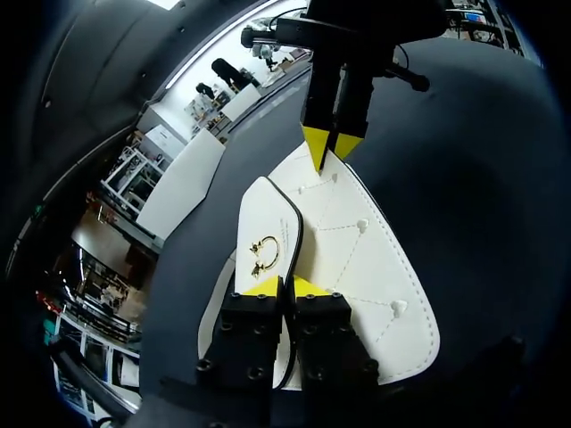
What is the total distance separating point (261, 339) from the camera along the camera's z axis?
63 millimetres

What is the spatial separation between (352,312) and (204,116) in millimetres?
6182

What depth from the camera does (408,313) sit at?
0.201 ft

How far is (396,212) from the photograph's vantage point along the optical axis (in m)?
0.145

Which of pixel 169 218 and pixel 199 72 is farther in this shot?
pixel 199 72

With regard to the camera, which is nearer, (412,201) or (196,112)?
(412,201)

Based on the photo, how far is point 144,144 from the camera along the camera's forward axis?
3.881 metres

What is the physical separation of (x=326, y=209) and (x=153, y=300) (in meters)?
0.549

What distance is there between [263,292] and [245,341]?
0.034 m

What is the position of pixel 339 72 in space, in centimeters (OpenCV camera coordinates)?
(4.0, -10.3, 10.6)

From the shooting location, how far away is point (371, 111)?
0.253m

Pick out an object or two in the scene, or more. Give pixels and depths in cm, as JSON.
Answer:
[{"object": "bag", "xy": [357, 259], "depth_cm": 9.7}, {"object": "gold clasp", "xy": [263, 254], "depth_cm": 15.0}]

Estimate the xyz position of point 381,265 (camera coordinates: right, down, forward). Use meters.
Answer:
(0.048, 0.026, 0.083)

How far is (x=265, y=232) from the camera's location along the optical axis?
161 millimetres

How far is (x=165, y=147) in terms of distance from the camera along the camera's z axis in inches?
167.54

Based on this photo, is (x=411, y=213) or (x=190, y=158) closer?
(x=411, y=213)

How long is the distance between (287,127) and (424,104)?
1.069ft

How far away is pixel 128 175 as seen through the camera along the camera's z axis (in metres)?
2.865
